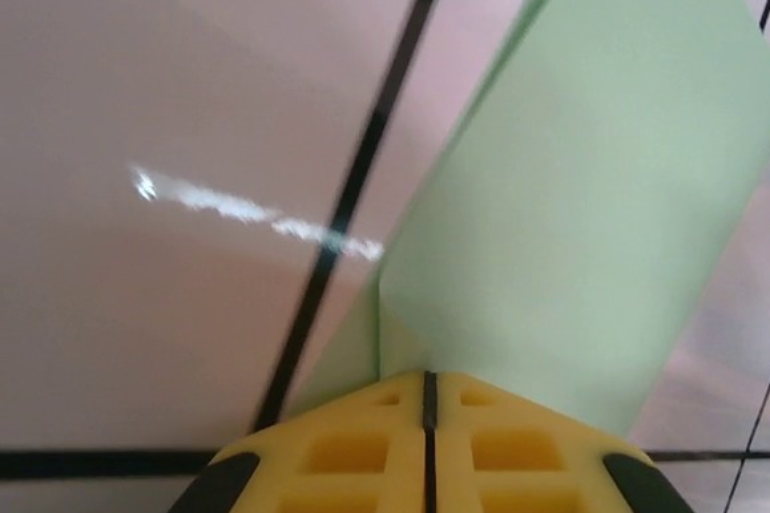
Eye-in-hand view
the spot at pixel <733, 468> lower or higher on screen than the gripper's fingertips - lower
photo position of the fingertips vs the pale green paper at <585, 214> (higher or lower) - lower
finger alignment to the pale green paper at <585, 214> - 3.3 cm right / 2.0 cm up
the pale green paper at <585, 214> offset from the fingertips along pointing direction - 3.1 cm
